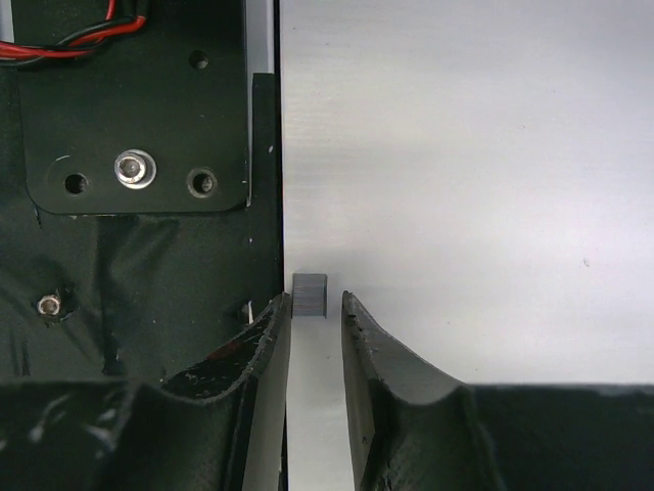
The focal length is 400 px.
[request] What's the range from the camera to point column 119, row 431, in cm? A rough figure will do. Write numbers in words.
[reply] Three centimetres.
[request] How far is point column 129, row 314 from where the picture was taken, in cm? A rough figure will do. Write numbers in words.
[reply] Fourteen centimetres.
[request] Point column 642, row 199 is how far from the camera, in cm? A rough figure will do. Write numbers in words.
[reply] Seventeen centimetres.
